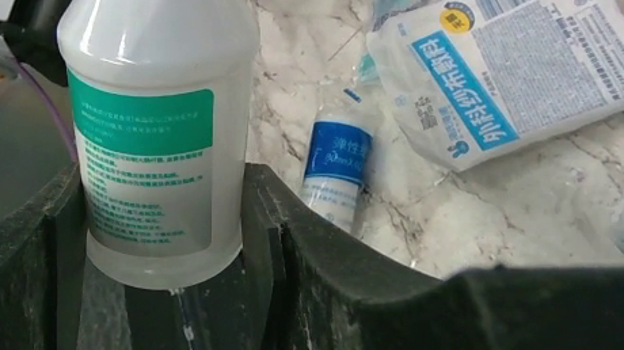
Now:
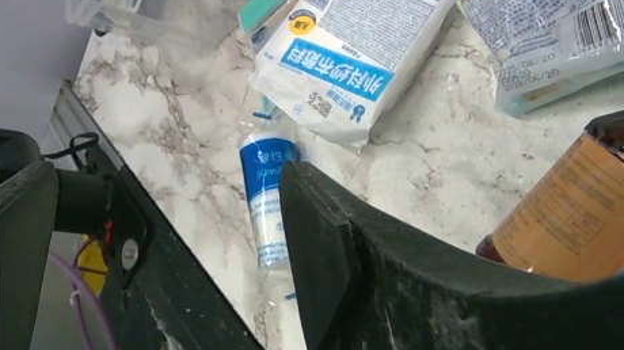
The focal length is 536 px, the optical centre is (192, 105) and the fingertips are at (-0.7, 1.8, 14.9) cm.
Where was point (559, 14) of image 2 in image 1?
out of view
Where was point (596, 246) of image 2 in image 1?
out of view
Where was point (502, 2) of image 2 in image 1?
out of view
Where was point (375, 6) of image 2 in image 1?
[544, 56]
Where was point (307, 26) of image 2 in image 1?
[459, 26]
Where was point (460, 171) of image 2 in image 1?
[533, 263]
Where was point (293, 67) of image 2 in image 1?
[421, 59]
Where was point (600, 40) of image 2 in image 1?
out of view
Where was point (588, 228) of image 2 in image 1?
out of view
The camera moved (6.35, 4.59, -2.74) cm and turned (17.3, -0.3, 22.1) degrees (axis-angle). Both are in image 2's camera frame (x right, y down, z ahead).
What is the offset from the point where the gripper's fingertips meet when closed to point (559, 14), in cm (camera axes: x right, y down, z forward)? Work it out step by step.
In image 1: out of view, so can't triangulate
Depth by eye ~ 20.0 cm
Right of the camera ~ 13.9 cm
Down from the camera ~ -3.5 cm
From the fingertips = (right, down, depth) - fingertips = (13.9, -3.5, 20.0) - (-0.7, 1.8, 14.9) = (14.6, -5.3, 5.1) cm
Would closing now pinch that exact spot? no
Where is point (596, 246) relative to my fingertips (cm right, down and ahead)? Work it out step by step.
In image 1: out of view, so can't triangulate
Depth by eye ~ 15.9 cm
Right of the camera ~ 12.2 cm
Down from the camera ~ 4.2 cm
From the fingertips = (right, down, depth) - fingertips = (12.2, 4.2, 15.9) - (-0.7, 1.8, 14.9) = (12.9, 2.4, 1.0) cm
Would closing now pinch that exact spot? no
